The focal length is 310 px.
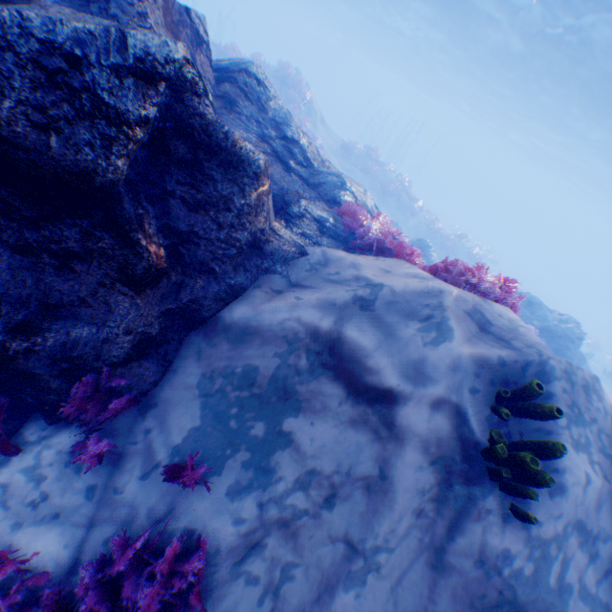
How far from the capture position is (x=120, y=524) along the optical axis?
9.93 ft

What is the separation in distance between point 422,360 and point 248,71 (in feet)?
19.4

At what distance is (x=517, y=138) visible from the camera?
4075 cm

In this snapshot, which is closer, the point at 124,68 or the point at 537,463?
the point at 124,68

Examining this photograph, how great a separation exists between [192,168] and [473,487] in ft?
14.2

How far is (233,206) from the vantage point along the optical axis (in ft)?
11.9

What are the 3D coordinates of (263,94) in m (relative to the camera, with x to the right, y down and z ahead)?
(-0.83, -4.12, 5.95)

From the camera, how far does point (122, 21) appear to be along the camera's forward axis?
12.3 feet

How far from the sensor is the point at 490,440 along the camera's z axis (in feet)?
10.0

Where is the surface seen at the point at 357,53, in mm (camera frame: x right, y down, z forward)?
(9357, -46262, 55969)

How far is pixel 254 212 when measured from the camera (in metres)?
3.89

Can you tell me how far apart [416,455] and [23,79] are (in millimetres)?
4389

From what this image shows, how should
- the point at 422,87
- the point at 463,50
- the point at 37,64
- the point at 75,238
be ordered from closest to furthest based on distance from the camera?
the point at 37,64
the point at 75,238
the point at 463,50
the point at 422,87

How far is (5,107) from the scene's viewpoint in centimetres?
196

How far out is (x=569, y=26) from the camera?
15461mm

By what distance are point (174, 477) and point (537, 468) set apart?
132 inches

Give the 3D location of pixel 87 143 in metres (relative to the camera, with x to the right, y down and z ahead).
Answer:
(-1.58, -1.17, 2.21)

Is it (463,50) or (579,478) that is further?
(463,50)

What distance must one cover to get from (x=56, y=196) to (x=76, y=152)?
0.46 meters

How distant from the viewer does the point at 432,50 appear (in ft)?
100

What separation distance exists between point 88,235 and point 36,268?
0.52 metres

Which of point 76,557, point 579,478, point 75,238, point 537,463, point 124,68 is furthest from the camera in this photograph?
point 579,478
